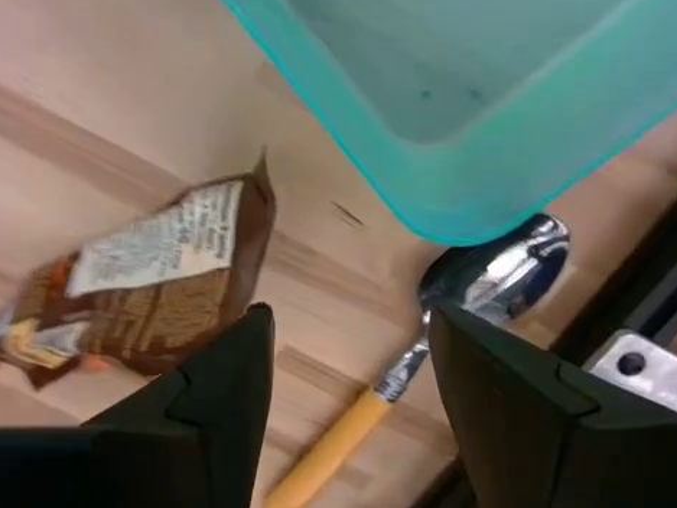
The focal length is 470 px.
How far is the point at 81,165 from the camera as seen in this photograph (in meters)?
0.171

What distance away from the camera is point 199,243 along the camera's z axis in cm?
14.6

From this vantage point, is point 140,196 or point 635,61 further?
point 140,196

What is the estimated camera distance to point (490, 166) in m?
0.163

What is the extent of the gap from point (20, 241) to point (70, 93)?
0.065m

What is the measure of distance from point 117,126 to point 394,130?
0.325ft

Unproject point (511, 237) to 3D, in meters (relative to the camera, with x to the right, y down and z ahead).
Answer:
(0.062, -0.006, 0.171)

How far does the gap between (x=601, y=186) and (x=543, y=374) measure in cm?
11.9

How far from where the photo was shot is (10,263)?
186mm

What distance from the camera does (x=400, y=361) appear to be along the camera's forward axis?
0.197 meters

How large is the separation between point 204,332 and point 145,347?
0.018 metres

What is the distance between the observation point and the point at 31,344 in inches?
6.06

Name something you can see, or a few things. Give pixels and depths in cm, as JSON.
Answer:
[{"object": "green bin", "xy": [510, 93], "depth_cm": 15.7}, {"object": "brown food packet", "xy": [140, 287], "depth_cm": 14.4}, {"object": "orange-handled spoon", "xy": [402, 374], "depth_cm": 19.8}]

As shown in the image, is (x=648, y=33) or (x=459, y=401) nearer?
(x=459, y=401)

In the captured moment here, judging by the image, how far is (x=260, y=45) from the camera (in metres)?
0.155

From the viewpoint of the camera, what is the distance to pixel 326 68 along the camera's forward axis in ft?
0.514

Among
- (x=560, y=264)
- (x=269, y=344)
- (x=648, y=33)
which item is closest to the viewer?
(x=269, y=344)

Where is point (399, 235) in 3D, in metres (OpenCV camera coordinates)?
(0.022, -0.007, 0.178)
